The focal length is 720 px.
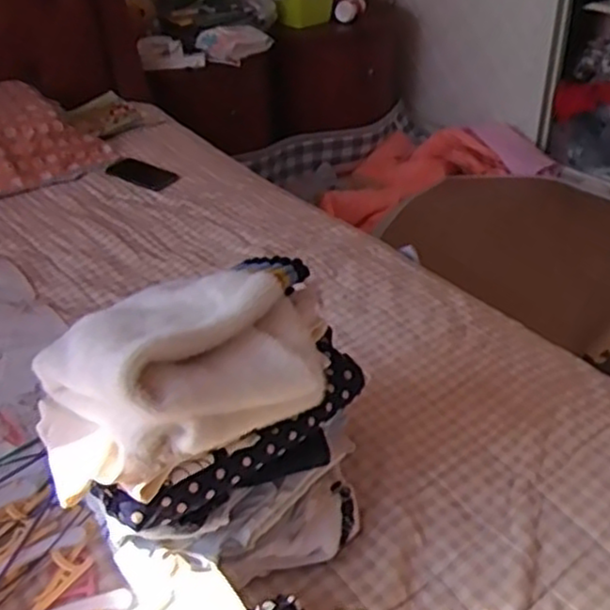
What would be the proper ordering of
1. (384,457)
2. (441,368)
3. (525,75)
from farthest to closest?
1. (525,75)
2. (441,368)
3. (384,457)

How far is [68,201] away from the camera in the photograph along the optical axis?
4.756ft

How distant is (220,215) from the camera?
138.3 cm

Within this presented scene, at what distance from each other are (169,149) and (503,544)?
4.008 ft

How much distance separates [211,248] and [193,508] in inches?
29.19

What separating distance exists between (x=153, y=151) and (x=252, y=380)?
3.916ft

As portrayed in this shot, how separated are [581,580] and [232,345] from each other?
16.97 inches

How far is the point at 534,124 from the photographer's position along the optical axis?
2.397 m

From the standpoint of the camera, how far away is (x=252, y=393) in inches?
22.99

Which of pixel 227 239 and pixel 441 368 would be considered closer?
pixel 441 368

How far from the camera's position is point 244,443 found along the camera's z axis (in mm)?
643

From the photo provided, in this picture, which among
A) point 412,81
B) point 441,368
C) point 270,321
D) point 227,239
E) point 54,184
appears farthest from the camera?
point 412,81

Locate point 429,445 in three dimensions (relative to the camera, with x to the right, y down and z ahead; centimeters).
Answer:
(15.3, 17.3, 89.3)

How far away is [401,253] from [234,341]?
77.0 cm

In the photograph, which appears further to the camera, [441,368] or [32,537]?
[441,368]

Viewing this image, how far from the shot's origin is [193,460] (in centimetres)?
61.1

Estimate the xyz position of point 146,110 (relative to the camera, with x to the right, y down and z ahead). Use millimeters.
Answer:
(-398, -488, 1770)

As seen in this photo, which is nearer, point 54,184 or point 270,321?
point 270,321

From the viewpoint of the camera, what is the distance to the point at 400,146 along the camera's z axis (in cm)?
257.6

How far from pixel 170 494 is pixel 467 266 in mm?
1392

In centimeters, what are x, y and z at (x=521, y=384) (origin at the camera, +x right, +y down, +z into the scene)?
(29.4, 10.8, 98.3)

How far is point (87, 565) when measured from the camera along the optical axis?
2.504ft

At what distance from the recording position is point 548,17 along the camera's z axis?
2167 mm
